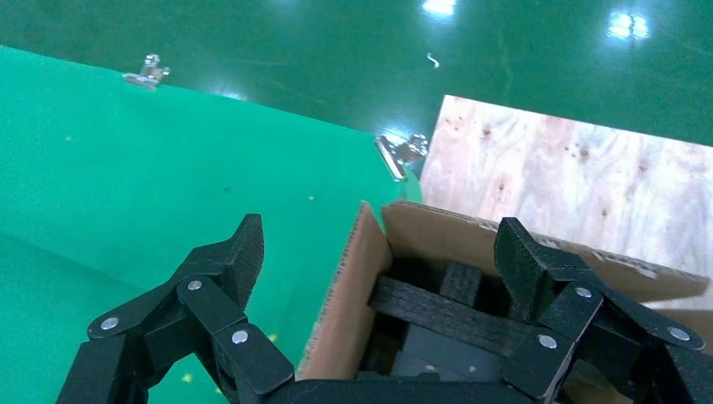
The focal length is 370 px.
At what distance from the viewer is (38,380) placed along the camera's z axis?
546mm

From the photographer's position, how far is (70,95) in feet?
2.241

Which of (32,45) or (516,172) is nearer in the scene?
(516,172)

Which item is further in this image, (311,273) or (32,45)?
(32,45)

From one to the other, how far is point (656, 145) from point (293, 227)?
1.704 ft

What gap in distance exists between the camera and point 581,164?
50.9cm

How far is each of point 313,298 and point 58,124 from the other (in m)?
0.585

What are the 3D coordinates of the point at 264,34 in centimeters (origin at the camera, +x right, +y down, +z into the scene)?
(-17.0, -30.8, 65.6)

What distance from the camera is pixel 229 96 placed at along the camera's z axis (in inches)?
24.96

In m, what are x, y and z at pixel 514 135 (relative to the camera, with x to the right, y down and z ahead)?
(0.227, -0.103, 0.534)

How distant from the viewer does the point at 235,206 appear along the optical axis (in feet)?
1.860

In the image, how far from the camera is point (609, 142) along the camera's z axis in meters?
0.509

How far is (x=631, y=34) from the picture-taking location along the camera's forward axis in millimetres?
544

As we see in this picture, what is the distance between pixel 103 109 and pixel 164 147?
0.161 metres

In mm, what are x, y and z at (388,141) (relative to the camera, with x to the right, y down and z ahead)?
(44, -98, 559)

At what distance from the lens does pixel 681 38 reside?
20.89 inches

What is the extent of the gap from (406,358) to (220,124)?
0.466 meters

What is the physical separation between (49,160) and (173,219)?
0.949 feet

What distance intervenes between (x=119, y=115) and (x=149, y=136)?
82 mm

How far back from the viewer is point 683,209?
0.474 meters
